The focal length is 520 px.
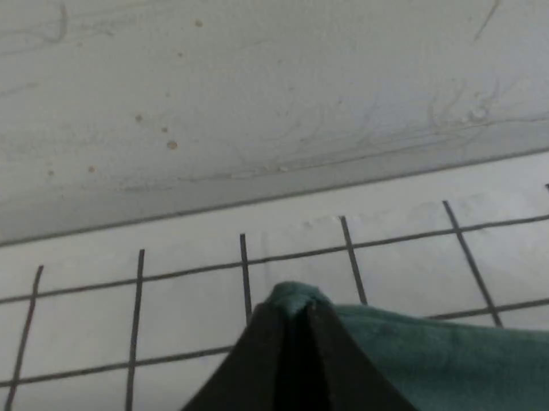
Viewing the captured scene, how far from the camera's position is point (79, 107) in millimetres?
235

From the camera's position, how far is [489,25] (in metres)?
0.23

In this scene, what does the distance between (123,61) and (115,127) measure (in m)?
0.03

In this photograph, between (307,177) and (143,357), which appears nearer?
(143,357)

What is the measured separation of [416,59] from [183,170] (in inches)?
4.87

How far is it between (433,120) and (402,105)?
18 millimetres

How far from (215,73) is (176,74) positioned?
0.056 ft

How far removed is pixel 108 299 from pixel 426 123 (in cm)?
17.0

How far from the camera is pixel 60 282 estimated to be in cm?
23.6

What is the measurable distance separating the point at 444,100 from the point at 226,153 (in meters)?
0.11

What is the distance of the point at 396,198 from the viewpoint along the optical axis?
0.24m

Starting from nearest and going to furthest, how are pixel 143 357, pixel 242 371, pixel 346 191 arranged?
pixel 242 371, pixel 143 357, pixel 346 191

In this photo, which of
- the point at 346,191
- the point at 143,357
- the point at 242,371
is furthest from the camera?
the point at 346,191

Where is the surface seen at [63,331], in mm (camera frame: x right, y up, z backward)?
(-88, -53, -219)

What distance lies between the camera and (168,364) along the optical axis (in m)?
0.20

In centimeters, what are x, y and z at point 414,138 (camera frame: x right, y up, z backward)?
(7.0, 3.3, -25.7)

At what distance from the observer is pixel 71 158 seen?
25.2 centimetres

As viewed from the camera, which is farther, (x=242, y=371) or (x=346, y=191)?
(x=346, y=191)

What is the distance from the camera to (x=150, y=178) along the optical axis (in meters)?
0.26

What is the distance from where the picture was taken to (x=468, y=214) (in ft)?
0.75

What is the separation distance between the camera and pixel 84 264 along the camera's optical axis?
0.789ft

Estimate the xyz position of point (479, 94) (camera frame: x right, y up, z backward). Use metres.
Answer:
(0.098, 0.053, -0.246)
